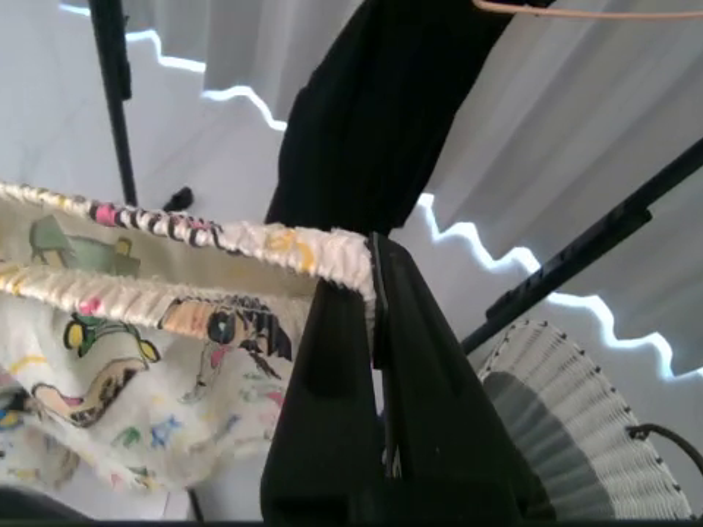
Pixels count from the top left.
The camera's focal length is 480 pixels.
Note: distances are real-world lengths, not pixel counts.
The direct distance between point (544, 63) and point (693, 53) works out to 27.0 cm.
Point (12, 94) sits 118.6 cm from the camera.
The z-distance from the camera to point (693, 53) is 89.7 cm.
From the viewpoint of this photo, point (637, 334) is 143.5 cm away.
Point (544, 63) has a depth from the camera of 106.0 cm.
